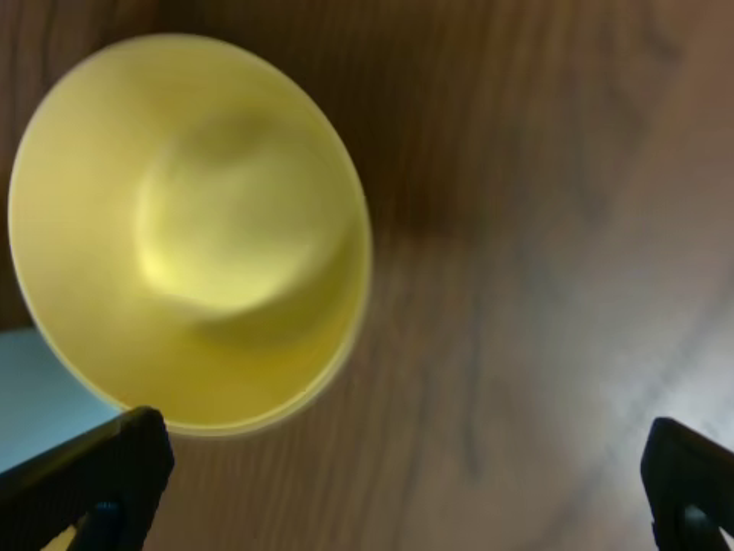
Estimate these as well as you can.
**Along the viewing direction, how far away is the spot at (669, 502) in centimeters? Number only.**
8.1

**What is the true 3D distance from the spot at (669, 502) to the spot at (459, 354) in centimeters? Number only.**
10.3

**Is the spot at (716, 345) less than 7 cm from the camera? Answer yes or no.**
no

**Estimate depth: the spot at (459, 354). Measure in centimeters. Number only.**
18.3

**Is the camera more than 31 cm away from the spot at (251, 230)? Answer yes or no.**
no

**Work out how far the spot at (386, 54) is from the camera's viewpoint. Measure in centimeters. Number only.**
17.0

